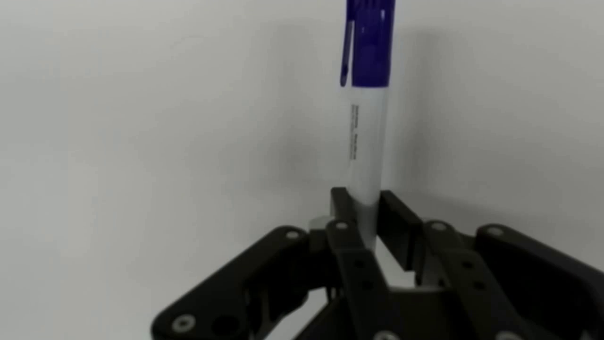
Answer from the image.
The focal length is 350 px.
[request] What's the z-distance of the spot at pixel (432,28) from the camera? Report lengths in centimeters. No need to be exact.
[reply] 17 centimetres
[request] I'm checking: the spot at pixel (101,68) further than 10 centimetres from the camera? Write 1 for yes and 0 for no.
[reply] 1
[request] If you measured straight from the spot at pixel (164,175) to the spot at pixel (550,181) with a ruler, what would you get? Report lengths in centimeters. No need to be exact.
[reply] 23 centimetres
